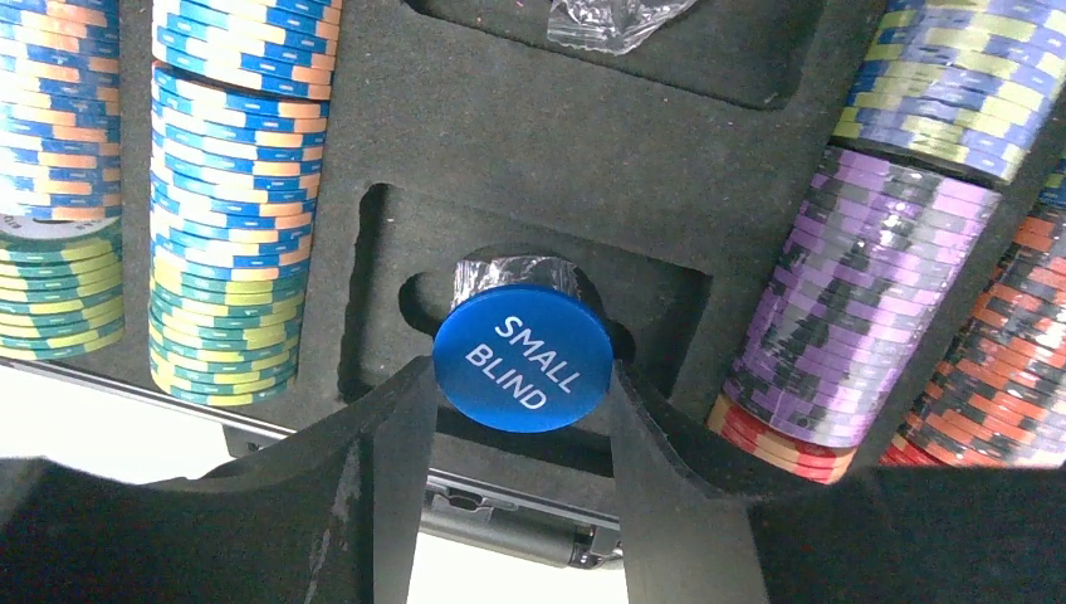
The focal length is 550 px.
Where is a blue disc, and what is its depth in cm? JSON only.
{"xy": [523, 357], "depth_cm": 14.1}
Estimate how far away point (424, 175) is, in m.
0.134
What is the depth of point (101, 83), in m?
0.128
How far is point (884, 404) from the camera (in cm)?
14.6
